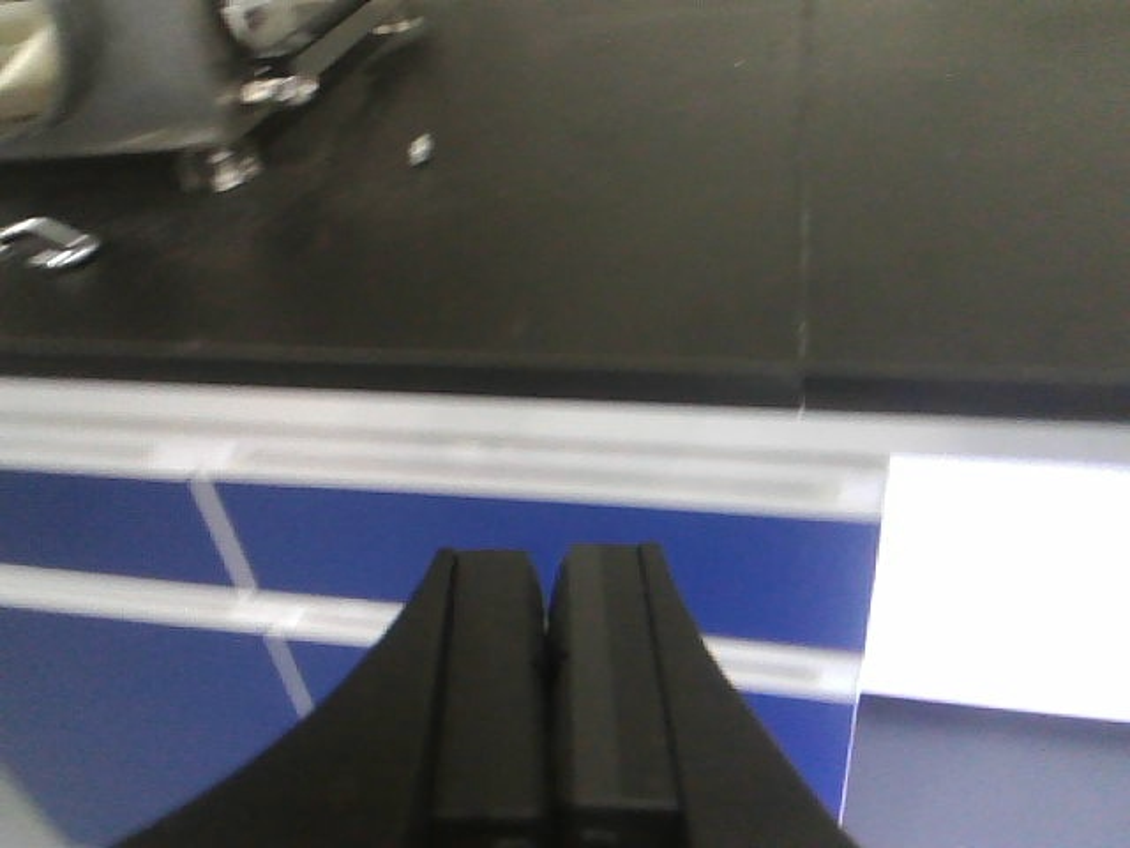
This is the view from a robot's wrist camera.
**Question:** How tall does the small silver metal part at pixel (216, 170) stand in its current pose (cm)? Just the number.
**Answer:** 2

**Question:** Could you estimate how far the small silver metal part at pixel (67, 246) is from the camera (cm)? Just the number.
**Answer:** 54

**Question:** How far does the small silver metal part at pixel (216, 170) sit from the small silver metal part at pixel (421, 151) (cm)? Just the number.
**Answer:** 14

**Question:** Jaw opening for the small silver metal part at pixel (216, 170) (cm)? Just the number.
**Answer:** 3

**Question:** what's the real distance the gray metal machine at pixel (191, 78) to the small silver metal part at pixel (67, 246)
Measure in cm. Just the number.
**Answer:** 13

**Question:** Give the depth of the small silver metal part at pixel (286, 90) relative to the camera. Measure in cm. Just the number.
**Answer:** 58

